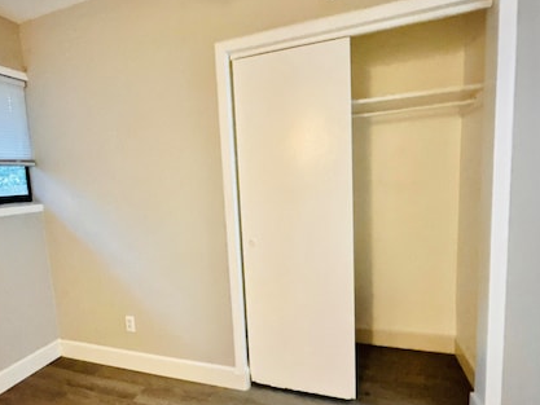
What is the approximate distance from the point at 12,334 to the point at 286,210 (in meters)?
2.08

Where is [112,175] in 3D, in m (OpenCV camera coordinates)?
(-1.09, -0.18, 2.21)

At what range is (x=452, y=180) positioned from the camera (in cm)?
257

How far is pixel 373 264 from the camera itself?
2751 mm

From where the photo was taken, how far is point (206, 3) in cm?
197

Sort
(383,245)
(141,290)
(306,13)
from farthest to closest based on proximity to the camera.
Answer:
(383,245) → (141,290) → (306,13)

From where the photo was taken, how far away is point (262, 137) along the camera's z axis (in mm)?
1989

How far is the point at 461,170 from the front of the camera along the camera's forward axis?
2494 mm

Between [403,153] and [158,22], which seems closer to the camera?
[158,22]

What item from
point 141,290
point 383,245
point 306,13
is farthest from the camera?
point 383,245

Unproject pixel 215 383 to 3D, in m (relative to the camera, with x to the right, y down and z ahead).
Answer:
(-0.37, 1.19, 2.15)

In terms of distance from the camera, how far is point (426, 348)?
2.66 meters

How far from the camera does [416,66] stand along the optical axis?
8.20 ft

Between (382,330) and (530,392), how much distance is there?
1079mm

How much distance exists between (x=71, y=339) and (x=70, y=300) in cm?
32

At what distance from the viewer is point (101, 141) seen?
2.21 m

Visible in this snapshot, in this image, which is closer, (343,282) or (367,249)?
(343,282)

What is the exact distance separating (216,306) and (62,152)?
5.13 feet

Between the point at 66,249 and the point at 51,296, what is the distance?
43 cm

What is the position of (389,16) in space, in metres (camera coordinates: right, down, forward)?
(0.53, -0.86, 1.74)

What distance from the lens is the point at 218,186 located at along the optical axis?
6.70 ft

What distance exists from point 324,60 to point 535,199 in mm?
1151
